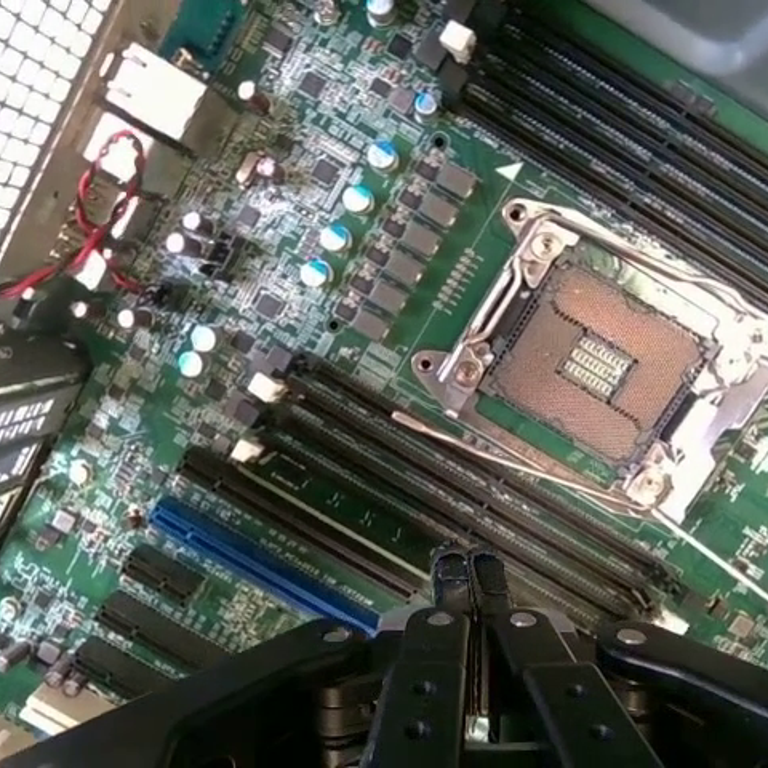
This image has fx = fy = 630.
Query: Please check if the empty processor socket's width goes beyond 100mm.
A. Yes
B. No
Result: B
